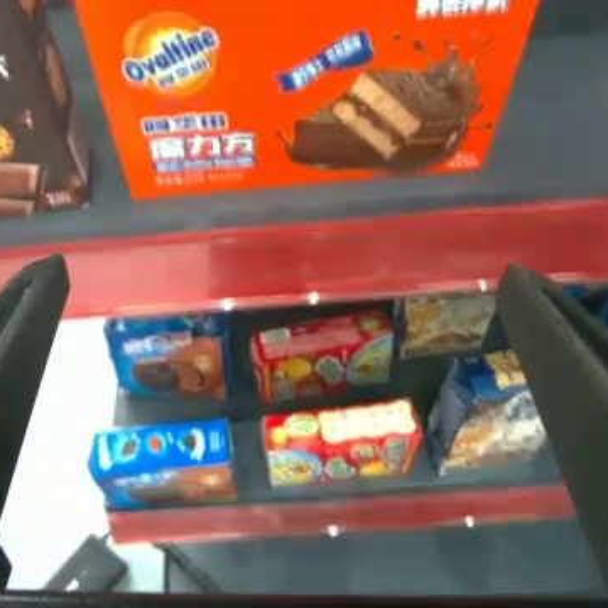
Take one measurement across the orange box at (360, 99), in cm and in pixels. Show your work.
Physical size ≈ 17.0 cm
Edges: (103, 99), (505, 99)
Apparent size = 505 − 103 = 402 px
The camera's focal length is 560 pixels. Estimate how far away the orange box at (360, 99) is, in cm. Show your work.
Depth = focal length × physical size ÷ apparent size = 560 × 17.0 ÷ 402 = 23.7 cm
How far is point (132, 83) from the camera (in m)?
0.222
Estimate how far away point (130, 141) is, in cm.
24.4
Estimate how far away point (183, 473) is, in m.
0.526
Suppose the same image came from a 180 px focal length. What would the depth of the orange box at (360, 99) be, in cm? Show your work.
Depth = focal length × physical size ÷ apparent size = 180 × 17.0 ÷ 402 = 7.6 cm
